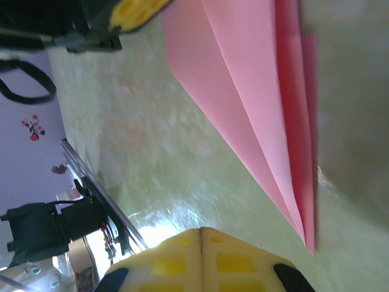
lateral delta fingertips to the paper @ (255, 91)
right 2.8 centimetres
What forward distance along the approach axis separates the fingertips from the paper @ (255, 91)?
4.9 centimetres
In the end effector frame, what up/down move lines me up with the paper @ (255, 91)?
up 4.8 centimetres
